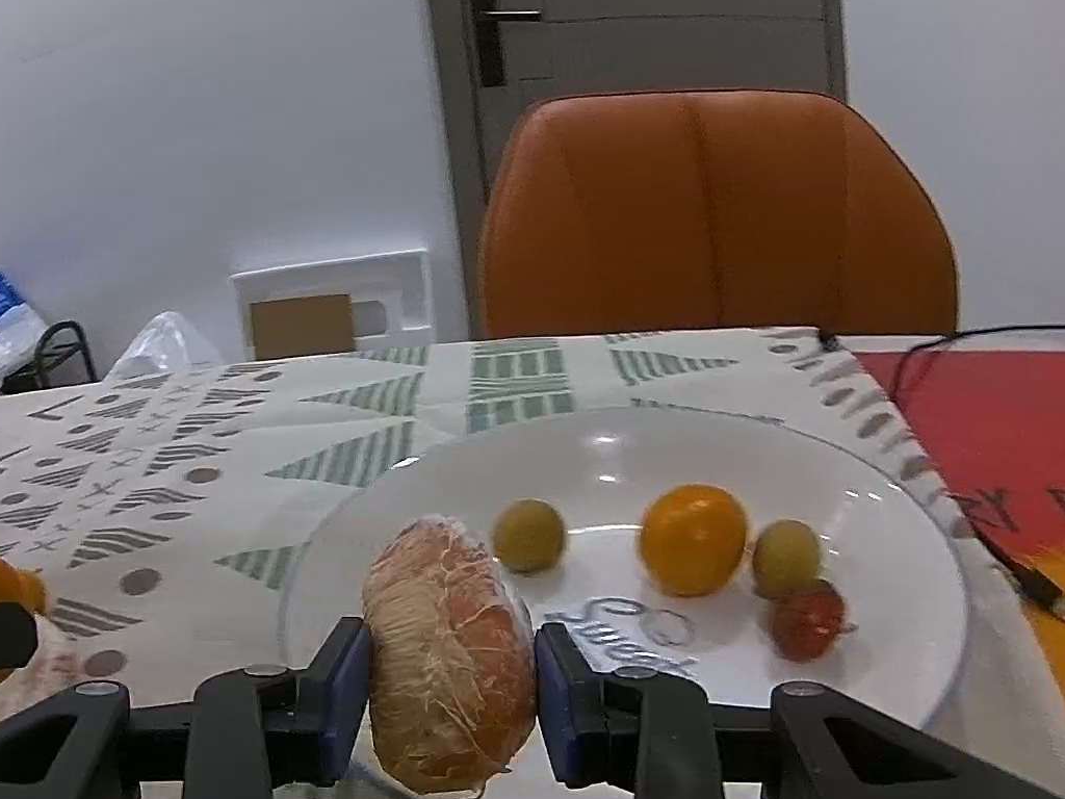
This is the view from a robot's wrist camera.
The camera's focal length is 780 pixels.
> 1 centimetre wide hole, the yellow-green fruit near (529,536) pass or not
no
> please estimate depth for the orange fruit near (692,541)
24.5 centimetres
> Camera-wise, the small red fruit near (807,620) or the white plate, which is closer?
the small red fruit
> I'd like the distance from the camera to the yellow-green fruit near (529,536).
27.3 centimetres
